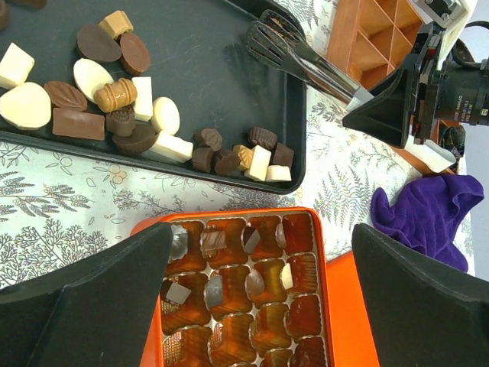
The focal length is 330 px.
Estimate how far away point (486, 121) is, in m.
0.31
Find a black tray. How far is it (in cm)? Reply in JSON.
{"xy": [232, 95], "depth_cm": 37.3}
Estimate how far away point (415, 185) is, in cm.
57.4
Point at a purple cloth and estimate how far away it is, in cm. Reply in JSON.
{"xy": [419, 222], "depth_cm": 54.4}
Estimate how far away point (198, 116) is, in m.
0.34
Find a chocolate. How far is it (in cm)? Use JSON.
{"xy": [77, 124], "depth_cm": 25.5}
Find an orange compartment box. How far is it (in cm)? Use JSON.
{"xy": [263, 329], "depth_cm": 31.8}
